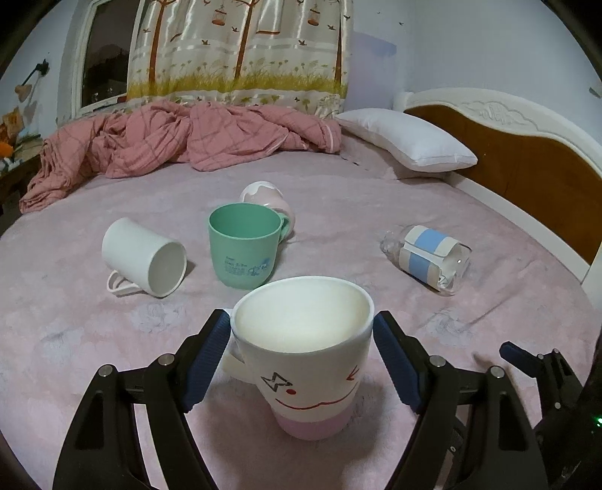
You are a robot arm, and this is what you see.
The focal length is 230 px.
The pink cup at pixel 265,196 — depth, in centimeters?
35.3 cm

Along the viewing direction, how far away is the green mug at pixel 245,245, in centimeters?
24.2 cm

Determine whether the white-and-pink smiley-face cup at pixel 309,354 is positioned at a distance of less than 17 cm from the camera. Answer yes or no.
yes

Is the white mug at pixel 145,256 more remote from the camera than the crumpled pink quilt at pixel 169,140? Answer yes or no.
no

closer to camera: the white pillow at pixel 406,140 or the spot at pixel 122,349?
the spot at pixel 122,349

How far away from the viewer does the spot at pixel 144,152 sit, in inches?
25.7 in

